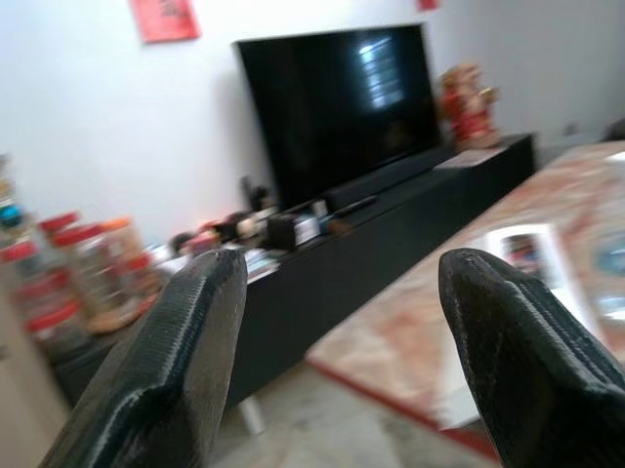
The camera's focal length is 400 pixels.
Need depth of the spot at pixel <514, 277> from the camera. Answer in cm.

8 centimetres

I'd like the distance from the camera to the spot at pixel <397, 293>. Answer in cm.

48 centimetres

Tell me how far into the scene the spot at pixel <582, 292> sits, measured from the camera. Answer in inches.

15 inches

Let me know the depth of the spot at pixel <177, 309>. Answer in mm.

67 millimetres

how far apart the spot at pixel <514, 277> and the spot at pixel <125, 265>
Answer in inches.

42 inches

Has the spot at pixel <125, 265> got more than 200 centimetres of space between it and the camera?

No

